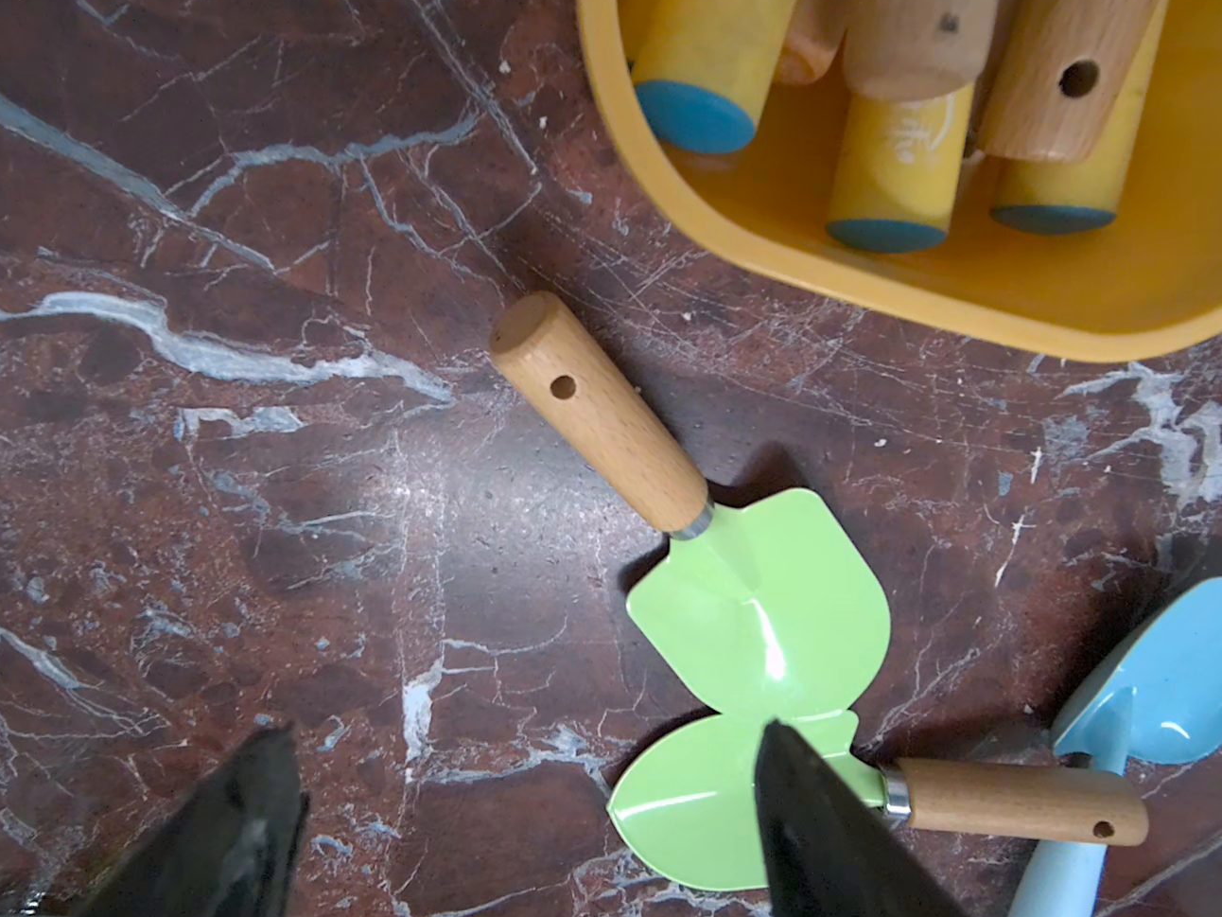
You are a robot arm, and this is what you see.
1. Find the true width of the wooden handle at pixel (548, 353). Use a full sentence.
The wooden handle at pixel (548, 353) measures 2 cm across.
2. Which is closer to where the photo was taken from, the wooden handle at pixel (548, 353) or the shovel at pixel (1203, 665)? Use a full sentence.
Between the shovel at pixel (1203, 665) and the wooden handle at pixel (548, 353), the nearer to the camera turns out to be the wooden handle.
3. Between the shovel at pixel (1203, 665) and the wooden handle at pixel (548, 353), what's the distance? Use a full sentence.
The segment joining the shovel at pixel (1203, 665) and the wooden handle at pixel (548, 353) has a length of 27 cm.
